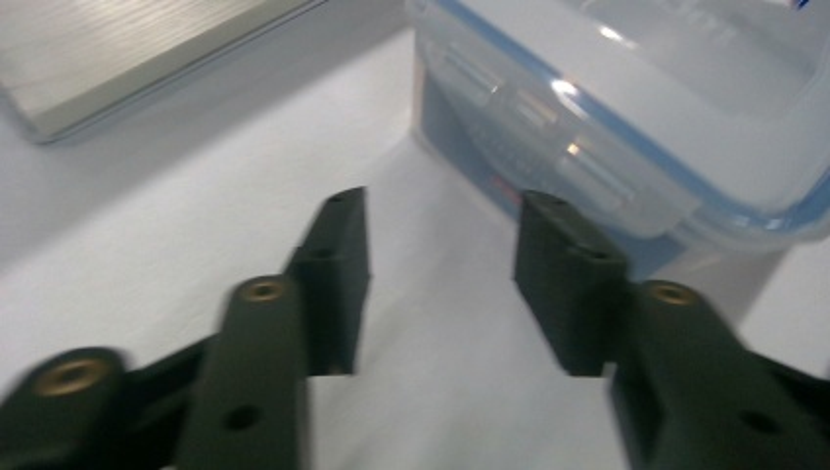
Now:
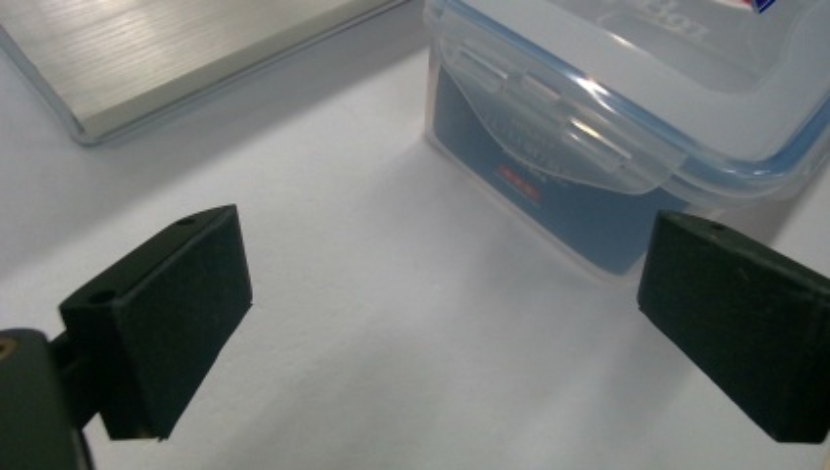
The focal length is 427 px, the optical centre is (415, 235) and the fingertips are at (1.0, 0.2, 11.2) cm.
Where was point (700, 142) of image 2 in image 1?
[712, 184]
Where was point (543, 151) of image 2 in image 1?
[535, 171]
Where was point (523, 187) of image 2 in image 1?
[516, 200]
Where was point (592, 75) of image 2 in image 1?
[592, 96]
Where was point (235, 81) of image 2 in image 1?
[205, 64]
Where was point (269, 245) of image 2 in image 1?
[242, 262]
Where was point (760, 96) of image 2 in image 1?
[790, 122]
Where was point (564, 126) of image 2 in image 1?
[560, 153]
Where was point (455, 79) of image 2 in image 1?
[440, 85]
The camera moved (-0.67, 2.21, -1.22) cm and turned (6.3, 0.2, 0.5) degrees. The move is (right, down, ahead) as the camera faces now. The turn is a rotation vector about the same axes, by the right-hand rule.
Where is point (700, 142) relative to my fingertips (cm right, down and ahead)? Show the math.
Same point in image 1: (712, 184)
Lens distortion: small
With the camera's turn undone = (712, 184) rotated by (-6.3, -0.2, -0.5) degrees = (707, 229)
Disparity in y = 229 - 142 = 87 px
Pixels from centre = 229 - 235 = -6 px
Depth = (focal length × move down - pixels from centre × move ahead) / disparity = (427 × 2.21 - (-6) × (-1.22)) / 87 = (943.67 - 7.32) / 87 = 936.35 / 87 = 10.8 cm
Right of the camera = (x - centre x) × depth / focal length = (700 - 415) × 10.8 / 427 = 7.2 cm
Down from the camera = (y - centre y) × depth / focal length = (142 - 235) × 10.8 / 427 = -2.4 cm
Offset = (right, down, depth) - fingertips = (7.2, -2.4, 10.8) - (1.0, 0.2, 11.2) = (6.2, -2.6, -0.4) cm
Between the fingers? no
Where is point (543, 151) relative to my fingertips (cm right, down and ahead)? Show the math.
Same point in image 1: (535, 171)
Lens distortion: small
With the camera's turn undone = (535, 171) rotated by (-6.3, -0.2, -0.5) degrees = (532, 217)
Disparity in y = 217 - 151 = 66 px
Pixels from centre = 217 - 235 = -18 px
Depth = (focal length × move down - pixels from centre × move ahead) / disparity = (427 × 2.21 - (-18) × (-1.22)) / 66 = (943.67 - 21.96) / 66 = 921.71 / 66 = 14.0 cm
Right of the camera = (x - centre x) × depth / focal length = (543 - 415) × 14.0 / 427 = 4.2 cm
Down from the camera = (y - centre y) × depth / focal length = (151 - 235) × 14.0 / 427 = -2.8 cm
Offset = (right, down, depth) - fingertips = (4.2, -2.8, 14.0) - (1.0, 0.2, 11.2) = (3.2, -3.0, 2.8) cm
Between the fingers? no
